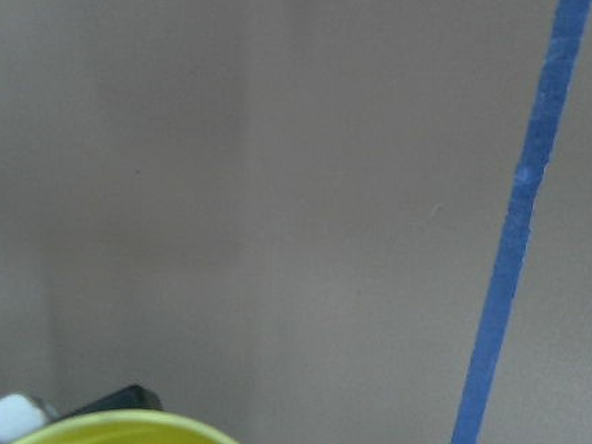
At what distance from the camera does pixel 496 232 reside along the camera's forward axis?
0.798 ft

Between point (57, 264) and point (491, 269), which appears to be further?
point (57, 264)

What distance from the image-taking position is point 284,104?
9.59 inches

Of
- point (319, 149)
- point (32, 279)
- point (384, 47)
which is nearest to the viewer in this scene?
point (384, 47)

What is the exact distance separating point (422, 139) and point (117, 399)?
0.14 metres

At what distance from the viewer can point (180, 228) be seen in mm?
278

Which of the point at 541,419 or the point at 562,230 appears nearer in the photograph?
the point at 562,230

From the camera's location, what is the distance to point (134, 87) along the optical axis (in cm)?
25.7

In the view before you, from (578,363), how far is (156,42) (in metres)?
0.20

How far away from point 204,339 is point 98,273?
0.06 meters

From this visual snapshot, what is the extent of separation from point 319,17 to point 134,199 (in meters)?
0.11

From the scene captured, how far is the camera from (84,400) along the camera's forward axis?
13.27 inches

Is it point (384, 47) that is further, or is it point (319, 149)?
point (319, 149)

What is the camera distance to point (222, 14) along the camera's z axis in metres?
0.23

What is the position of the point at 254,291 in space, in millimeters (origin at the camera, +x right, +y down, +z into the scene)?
(-18, 30, 281)

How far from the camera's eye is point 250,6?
0.23 meters

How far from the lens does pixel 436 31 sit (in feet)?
0.72

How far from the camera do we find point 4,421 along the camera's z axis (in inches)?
6.56

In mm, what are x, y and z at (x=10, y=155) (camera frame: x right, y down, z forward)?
(-132, -31, 286)

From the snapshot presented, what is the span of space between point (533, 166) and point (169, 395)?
201 millimetres

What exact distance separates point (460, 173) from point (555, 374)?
9.0cm

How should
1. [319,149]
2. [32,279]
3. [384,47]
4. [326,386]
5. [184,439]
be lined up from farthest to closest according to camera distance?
[32,279]
[326,386]
[319,149]
[384,47]
[184,439]

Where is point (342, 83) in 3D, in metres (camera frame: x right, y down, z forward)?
(0.017, -0.051, 0.235)
